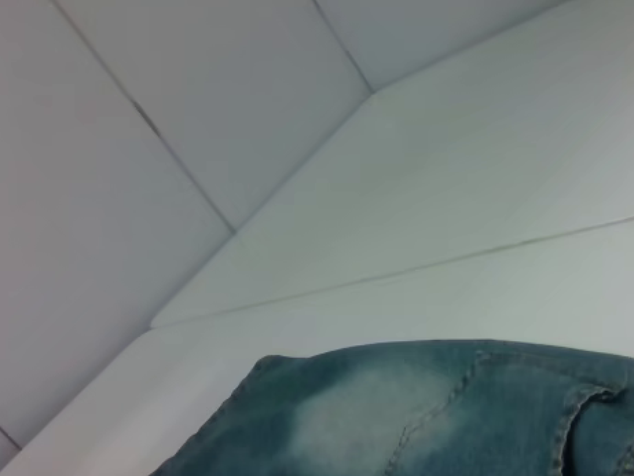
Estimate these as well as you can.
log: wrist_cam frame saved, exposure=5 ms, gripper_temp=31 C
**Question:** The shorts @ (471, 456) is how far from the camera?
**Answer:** Close to 39.4 centimetres.

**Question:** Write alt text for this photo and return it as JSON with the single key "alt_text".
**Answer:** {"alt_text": "Faded blue-green denim with stitched seams in front of plain white and grey panels"}

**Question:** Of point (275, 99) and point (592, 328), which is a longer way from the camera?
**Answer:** Point (275, 99), it's more distant.

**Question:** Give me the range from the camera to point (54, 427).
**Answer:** Point (54, 427) sits about 94.8 centimetres away.

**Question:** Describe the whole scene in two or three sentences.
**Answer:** A piece of blue-green denim with visible stitched seams and a faded patch lies along the bottom of the view. Around it are plain, pale surfaces crossed by thin dark lines, like joints between panels. Nothing else stands out in the scene.

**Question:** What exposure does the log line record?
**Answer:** The log line records an exposure of 5 ms.

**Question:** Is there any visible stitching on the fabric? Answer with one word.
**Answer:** Yes

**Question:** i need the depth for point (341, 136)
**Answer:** It's 129.0 centimetres away.

